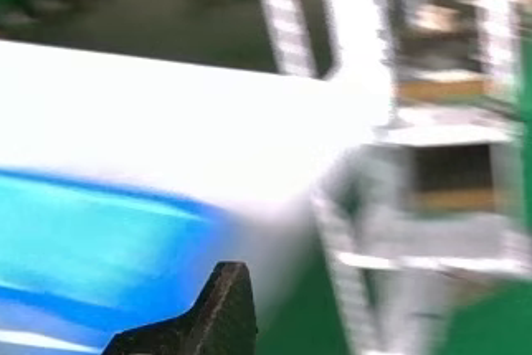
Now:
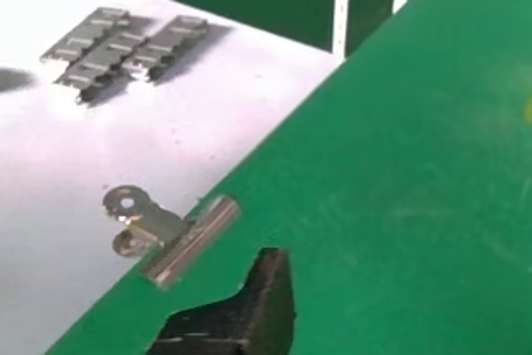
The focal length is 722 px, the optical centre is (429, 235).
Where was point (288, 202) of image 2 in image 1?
out of view
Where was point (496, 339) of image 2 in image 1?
out of view
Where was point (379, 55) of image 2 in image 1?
out of view
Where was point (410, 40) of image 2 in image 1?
out of view
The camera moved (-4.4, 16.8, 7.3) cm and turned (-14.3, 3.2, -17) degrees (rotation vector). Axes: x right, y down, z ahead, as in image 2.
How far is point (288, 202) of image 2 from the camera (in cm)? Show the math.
Same point in image 1: out of view, so can't triangulate
Depth by eye ≈ 43.5 cm
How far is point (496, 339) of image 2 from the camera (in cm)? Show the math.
Same point in image 1: out of view, so can't triangulate
Depth by eye ≈ 38.6 cm
